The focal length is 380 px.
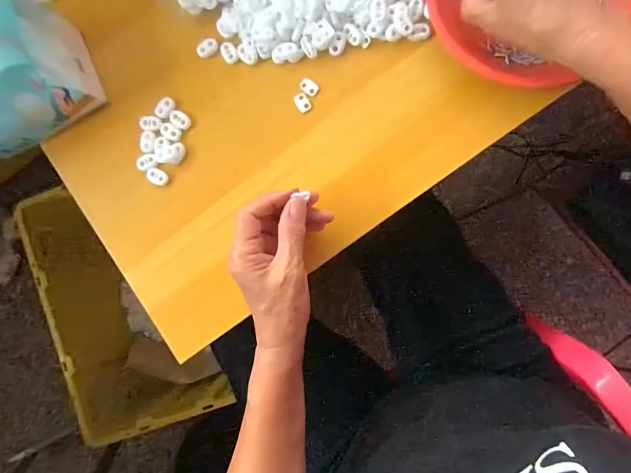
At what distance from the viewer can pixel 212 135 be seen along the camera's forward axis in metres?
0.398

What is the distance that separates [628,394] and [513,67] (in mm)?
347

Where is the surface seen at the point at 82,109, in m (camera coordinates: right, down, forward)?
(-0.229, -0.127, 0.398)

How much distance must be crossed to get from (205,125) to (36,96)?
5.96 inches

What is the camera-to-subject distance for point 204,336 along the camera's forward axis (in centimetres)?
40.0

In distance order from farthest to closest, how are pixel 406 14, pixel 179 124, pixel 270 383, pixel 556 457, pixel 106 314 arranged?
pixel 106 314 → pixel 179 124 → pixel 406 14 → pixel 270 383 → pixel 556 457

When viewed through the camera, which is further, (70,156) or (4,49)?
(70,156)

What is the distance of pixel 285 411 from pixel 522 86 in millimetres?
368

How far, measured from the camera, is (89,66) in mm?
409

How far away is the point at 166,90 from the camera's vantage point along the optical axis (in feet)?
1.339

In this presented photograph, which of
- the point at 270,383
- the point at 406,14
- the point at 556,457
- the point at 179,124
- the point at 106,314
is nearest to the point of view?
the point at 556,457

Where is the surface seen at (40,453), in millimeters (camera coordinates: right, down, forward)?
(-512, 407, 760)

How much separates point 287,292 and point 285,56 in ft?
0.771

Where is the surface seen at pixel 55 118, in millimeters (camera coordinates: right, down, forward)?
(-254, -117, 398)

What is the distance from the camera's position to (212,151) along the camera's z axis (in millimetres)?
399

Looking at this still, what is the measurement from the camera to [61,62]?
38.2cm

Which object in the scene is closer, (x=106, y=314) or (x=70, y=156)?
(x=70, y=156)

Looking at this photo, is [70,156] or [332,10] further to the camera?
[70,156]

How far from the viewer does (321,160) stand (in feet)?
1.281

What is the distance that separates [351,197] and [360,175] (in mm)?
25

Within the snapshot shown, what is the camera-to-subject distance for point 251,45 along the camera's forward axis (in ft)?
1.266

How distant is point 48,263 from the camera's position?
76.3 cm

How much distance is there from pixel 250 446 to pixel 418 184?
11.34 inches
